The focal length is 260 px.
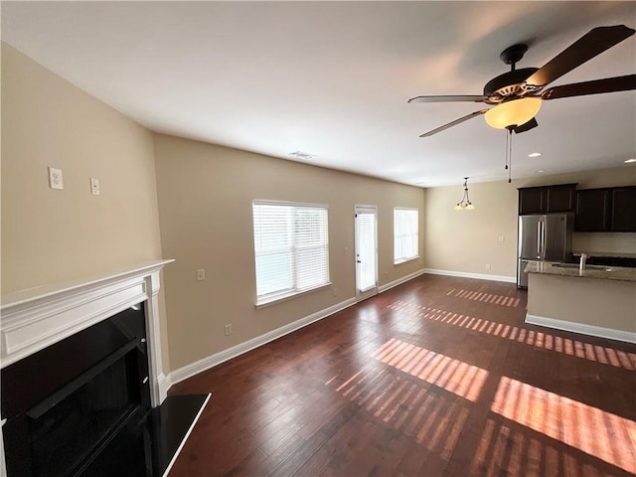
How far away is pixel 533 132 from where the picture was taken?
2848mm

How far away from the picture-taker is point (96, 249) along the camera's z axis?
5.91 feet

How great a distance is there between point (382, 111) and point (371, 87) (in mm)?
427

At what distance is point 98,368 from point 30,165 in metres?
1.29

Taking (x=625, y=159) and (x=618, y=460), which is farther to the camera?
(x=625, y=159)

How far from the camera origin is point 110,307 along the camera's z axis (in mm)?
1794

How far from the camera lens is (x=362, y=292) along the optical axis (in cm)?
534

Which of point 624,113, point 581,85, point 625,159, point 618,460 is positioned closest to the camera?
point 581,85

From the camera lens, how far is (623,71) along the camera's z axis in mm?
1666

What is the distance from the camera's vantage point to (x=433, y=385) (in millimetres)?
2576

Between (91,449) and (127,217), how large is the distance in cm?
166

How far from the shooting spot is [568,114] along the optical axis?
236 centimetres

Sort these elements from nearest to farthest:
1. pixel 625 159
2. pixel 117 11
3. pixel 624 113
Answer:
pixel 117 11, pixel 624 113, pixel 625 159

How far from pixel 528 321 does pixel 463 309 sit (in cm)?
93

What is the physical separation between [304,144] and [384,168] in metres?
2.04

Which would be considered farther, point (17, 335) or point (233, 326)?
point (233, 326)

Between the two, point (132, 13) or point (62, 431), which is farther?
point (62, 431)

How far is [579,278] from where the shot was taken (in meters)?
3.65

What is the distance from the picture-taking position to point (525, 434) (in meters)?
1.95

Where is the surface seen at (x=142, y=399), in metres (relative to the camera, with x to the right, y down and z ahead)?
(-1.52, 1.40, 2.21)

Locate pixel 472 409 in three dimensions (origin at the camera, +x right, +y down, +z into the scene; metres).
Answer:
(1.34, 1.49, 2.22)

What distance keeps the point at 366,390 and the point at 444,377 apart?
34.6 inches

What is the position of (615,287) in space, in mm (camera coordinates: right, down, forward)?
(4001, 661, 3434)
